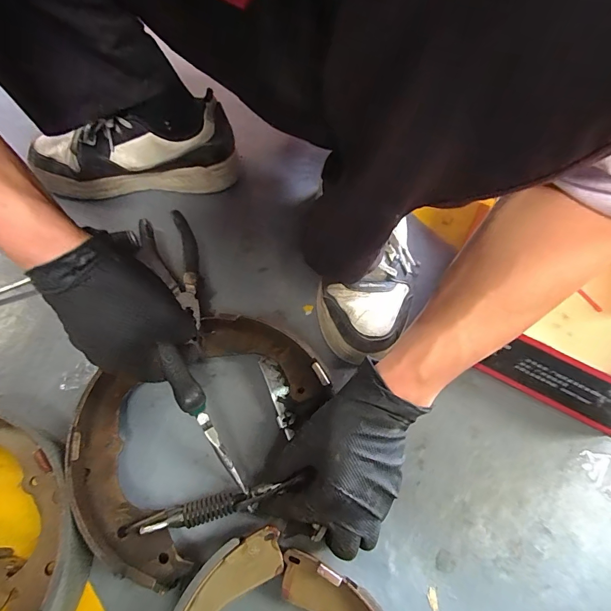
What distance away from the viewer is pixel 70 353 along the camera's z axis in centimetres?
41.4

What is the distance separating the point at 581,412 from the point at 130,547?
48.8 cm

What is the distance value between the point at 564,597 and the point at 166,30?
0.700 metres

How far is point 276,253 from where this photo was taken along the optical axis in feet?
1.676

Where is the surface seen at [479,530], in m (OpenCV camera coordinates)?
(0.170, 0.220, 0.361)

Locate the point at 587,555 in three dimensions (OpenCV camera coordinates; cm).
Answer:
(27.0, 24.0, 35.8)

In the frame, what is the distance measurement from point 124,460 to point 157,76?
0.420 m

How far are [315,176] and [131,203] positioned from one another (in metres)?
0.261

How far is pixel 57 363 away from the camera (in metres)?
0.409

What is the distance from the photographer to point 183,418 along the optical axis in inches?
15.20

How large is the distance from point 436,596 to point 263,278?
14.92 inches

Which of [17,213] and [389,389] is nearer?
[17,213]

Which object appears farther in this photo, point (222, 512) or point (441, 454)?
point (441, 454)

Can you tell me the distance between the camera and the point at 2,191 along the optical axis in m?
0.202

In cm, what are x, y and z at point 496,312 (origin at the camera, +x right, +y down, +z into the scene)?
(14.1, 0.7, 29.3)

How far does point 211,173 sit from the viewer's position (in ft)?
1.751

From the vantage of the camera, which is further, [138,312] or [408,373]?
[408,373]

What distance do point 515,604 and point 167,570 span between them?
31.7 cm

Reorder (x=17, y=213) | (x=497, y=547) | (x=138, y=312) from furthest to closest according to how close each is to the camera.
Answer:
(x=497, y=547)
(x=138, y=312)
(x=17, y=213)

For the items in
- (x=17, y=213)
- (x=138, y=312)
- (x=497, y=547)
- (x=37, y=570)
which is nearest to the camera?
(x=17, y=213)

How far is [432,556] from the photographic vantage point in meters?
0.347

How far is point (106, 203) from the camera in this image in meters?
0.521

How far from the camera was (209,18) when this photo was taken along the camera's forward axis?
0.464 m
